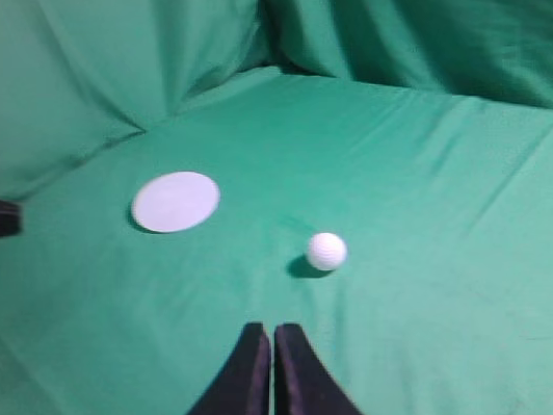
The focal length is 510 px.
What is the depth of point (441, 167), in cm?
65.3
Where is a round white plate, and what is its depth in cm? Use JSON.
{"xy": [176, 201], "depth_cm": 71.2}
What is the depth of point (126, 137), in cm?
91.8
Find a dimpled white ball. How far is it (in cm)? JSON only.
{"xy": [327, 252], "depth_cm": 52.4}
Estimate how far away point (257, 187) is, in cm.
71.6
